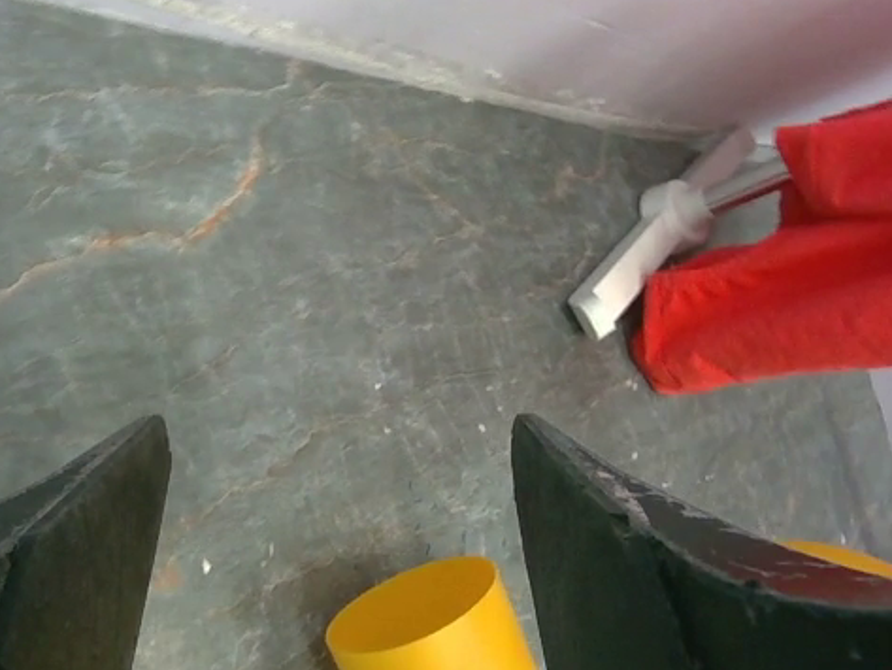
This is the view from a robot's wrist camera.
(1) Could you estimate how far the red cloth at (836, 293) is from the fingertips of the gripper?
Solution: Approximately 0.416 metres.
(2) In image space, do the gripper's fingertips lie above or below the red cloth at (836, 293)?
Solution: Below.
